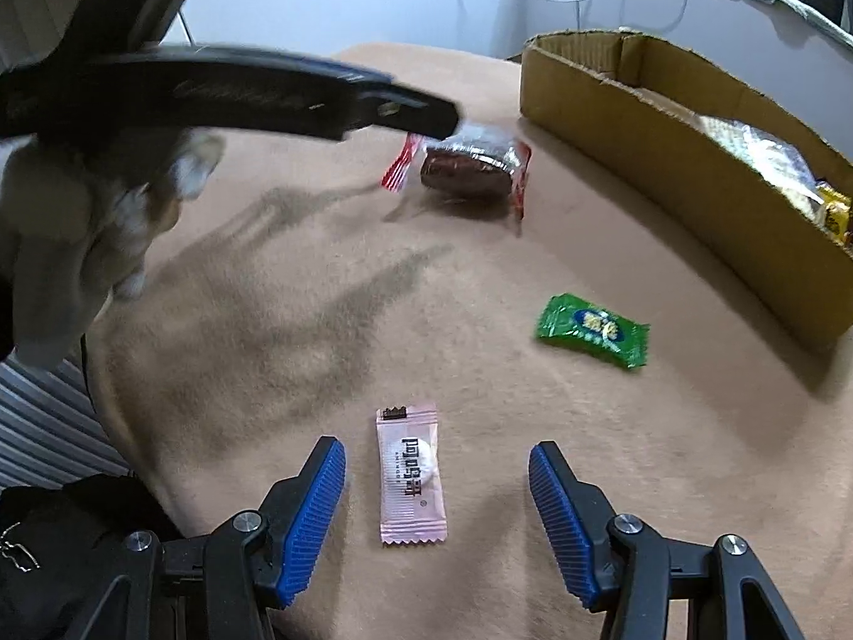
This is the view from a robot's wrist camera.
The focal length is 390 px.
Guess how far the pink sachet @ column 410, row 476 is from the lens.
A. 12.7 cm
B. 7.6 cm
A
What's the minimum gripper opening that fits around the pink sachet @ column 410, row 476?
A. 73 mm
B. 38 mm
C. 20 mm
C
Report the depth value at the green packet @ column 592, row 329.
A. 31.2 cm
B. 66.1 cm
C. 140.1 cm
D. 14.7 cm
D
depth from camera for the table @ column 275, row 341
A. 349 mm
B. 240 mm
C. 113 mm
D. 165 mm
D
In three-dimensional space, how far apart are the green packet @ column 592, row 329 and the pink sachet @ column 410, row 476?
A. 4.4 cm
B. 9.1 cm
B
